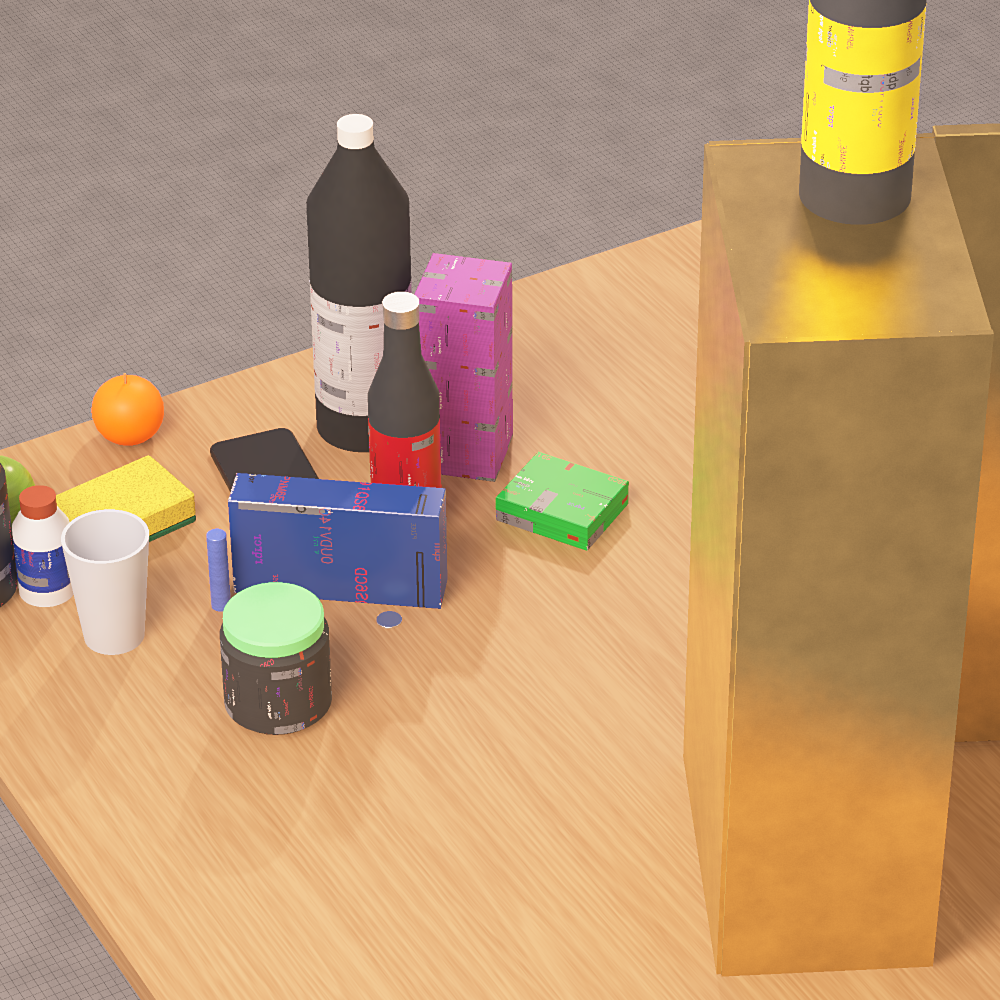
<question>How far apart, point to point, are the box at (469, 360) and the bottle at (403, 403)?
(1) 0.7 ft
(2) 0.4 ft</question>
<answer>(2) 0.4 ft</answer>
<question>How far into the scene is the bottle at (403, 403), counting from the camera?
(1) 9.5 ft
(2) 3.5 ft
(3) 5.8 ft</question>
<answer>(1) 9.5 ft</answer>
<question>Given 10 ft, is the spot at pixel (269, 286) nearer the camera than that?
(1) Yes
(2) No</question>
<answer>(2) No</answer>
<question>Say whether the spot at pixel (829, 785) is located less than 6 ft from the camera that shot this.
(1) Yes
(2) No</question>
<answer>(2) No</answer>
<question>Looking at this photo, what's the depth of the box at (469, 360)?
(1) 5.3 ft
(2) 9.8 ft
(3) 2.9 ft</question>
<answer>(2) 9.8 ft</answer>
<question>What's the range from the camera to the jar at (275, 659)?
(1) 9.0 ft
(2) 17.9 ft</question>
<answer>(1) 9.0 ft</answer>
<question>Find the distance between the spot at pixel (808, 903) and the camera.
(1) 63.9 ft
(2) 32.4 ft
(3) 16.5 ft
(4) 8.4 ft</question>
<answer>(4) 8.4 ft</answer>
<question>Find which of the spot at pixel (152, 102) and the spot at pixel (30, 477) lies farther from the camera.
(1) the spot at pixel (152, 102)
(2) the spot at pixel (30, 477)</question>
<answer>(1) the spot at pixel (152, 102)</answer>
